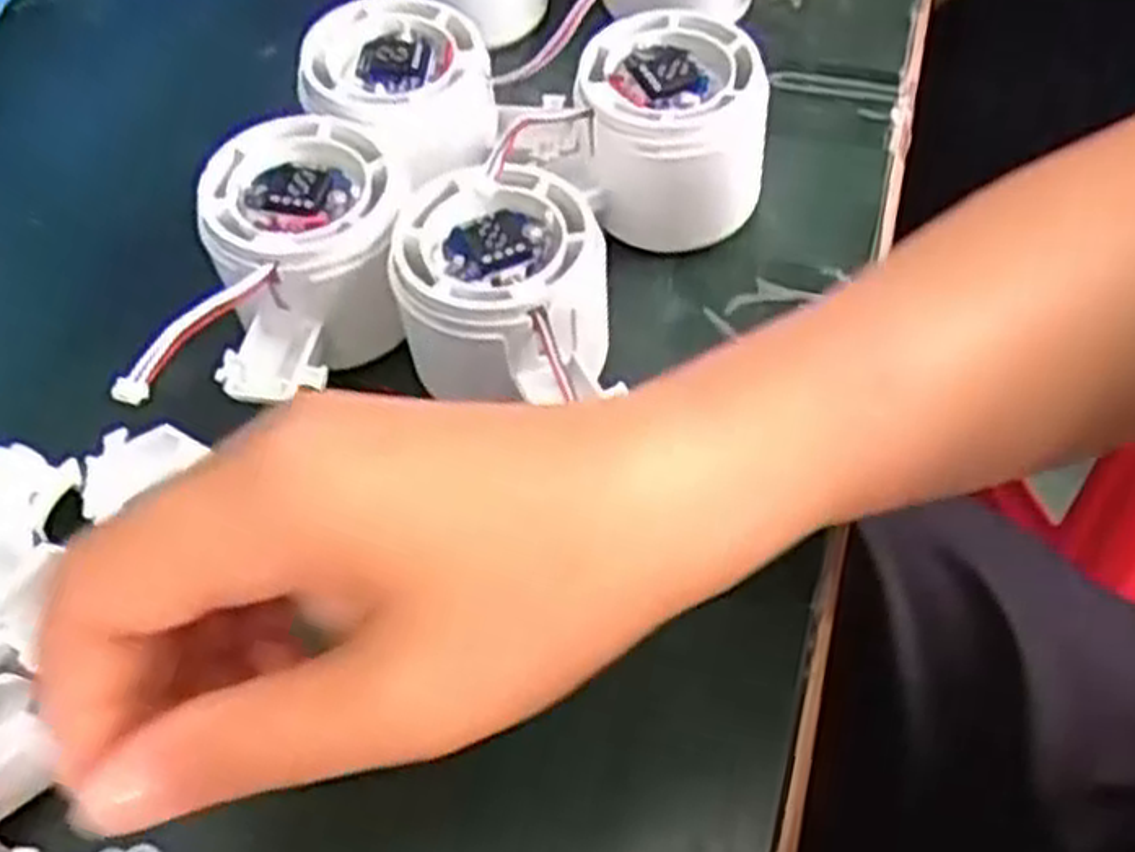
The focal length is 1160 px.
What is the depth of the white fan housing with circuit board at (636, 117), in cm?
36.2
